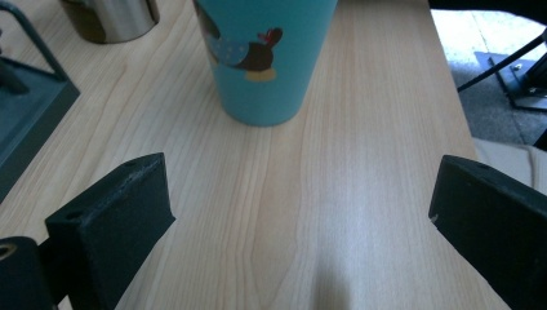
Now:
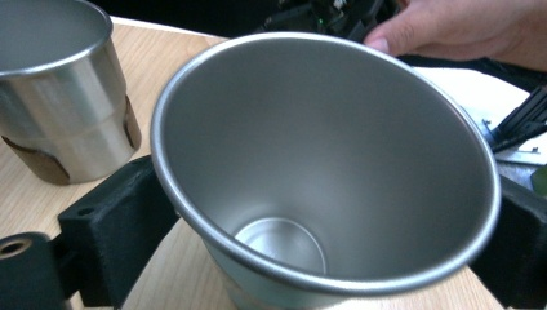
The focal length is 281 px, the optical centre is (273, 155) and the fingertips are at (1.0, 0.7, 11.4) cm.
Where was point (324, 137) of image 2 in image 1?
out of view
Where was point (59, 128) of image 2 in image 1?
out of view
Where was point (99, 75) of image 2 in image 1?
out of view
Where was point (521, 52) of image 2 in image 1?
out of view
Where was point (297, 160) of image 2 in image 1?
out of view
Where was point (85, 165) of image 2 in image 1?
[115, 24]
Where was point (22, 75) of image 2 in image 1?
out of view
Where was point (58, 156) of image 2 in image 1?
[95, 9]
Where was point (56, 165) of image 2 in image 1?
[94, 19]
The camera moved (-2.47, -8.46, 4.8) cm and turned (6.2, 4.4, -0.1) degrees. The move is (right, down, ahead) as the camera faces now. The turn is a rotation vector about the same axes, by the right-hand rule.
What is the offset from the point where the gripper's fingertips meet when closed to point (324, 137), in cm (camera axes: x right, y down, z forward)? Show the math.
Match in image 1: out of view, so can't triangulate
Depth ≈ 10.9 cm
Right of the camera = (x − centre x) × depth ÷ focal length = (324 − 273) × 10.9 ÷ 281 = 2.0 cm
Down from the camera = (y − centre y) × depth ÷ focal length = (137 − 155) × 10.9 ÷ 281 = -0.7 cm
Offset = (right, down, depth) − fingertips = (2.0, -0.7, 10.9) − (1.0, 0.7, 11.4) = (1.0, -1.4, -0.5) cm
If I closed now, would that point be between the fingertips? maybe
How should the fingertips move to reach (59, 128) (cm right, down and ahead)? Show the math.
Match in image 1: out of view, so can't triangulate
Depth ≈ 14.1 cm
Right of the camera = (x − centre x) × depth ÷ focal length = (59 − 273) × 14.1 ÷ 281 = -10.7 cm
Down from the camera = (y − centre y) × depth ÷ focal length = (128 − 155) × 14.1 ÷ 281 = -1.4 cm
Offset = (right, down, depth) − fingertips = (-10.7, -1.4, 14.1) − (1.0, 0.7, 11.4) = (-11.7, -2.1, 2.7) cm
If I closed now, would that point be between the fingertips? no
